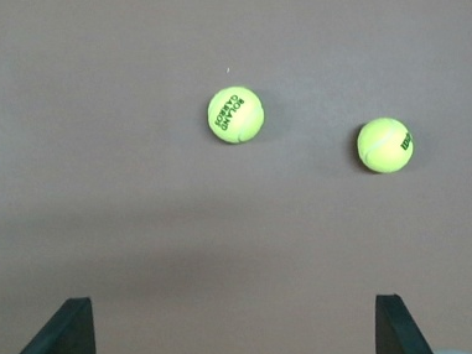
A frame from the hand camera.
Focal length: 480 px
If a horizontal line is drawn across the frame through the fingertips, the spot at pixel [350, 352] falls below it.
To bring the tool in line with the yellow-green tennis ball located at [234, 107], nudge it left.
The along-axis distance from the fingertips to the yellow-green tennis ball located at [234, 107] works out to 410 millimetres.
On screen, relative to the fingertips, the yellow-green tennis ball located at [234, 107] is higher.
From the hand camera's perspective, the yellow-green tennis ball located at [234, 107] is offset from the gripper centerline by 41 millimetres up.
